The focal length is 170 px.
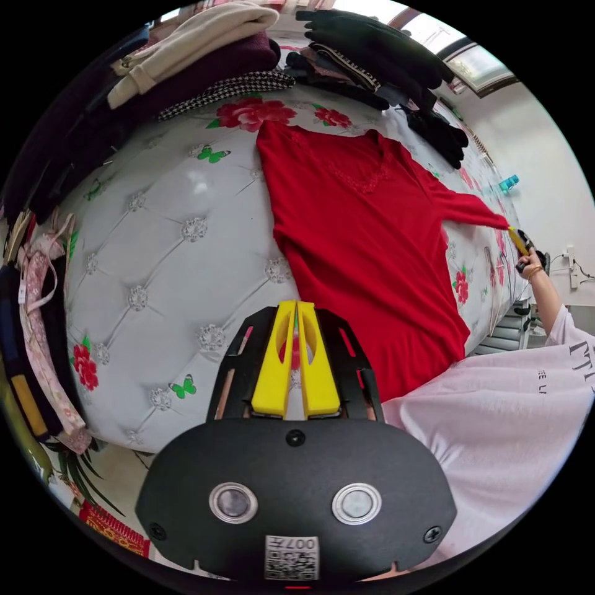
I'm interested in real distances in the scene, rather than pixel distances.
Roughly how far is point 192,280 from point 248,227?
3.48 inches

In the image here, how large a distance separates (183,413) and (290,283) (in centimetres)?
21.0

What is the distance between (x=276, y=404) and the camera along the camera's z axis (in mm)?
61

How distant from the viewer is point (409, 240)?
0.735 feet

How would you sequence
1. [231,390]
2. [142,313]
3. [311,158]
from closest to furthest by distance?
[231,390] → [142,313] → [311,158]

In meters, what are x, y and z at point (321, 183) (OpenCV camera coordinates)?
(0.031, -0.159, 0.200)

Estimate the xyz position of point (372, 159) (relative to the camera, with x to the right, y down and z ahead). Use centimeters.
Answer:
(12.7, -24.6, 22.3)

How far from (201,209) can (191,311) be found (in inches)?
4.80

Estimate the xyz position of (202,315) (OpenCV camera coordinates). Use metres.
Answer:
(-0.106, 0.014, 0.176)

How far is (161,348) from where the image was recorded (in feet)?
0.534

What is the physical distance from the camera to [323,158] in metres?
0.203

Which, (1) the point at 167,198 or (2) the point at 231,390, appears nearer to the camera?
(2) the point at 231,390

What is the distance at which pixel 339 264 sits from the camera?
0.664 feet

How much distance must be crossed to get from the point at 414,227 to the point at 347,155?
159mm

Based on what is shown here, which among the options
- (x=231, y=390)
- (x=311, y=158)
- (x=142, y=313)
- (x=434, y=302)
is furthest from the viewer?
(x=434, y=302)

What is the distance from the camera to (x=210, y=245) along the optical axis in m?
0.177

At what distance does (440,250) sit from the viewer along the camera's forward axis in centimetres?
24.4

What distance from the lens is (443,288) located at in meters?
0.245

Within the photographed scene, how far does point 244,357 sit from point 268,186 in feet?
0.652

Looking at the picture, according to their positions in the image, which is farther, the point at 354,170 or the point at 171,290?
the point at 354,170

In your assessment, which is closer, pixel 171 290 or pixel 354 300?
pixel 171 290

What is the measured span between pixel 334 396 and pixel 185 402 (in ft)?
0.653

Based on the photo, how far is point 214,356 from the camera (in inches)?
7.04
